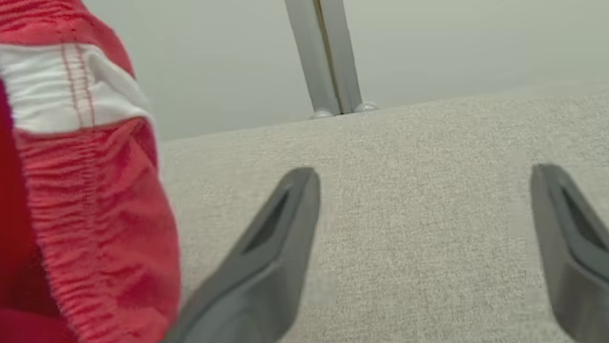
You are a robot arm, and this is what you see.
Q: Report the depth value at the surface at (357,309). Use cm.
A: 26.9 centimetres.
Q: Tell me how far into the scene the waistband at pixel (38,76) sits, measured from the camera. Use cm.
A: 14.0 centimetres.
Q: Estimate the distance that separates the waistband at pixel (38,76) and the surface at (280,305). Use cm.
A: 9.1 centimetres.
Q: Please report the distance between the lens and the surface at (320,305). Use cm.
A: 27.8 centimetres.
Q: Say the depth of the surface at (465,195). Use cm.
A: 32.3 centimetres.
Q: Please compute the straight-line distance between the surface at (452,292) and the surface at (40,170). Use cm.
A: 19.2 centimetres.
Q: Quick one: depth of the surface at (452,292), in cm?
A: 26.1 centimetres.
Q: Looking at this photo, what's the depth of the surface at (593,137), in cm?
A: 34.7 centimetres.
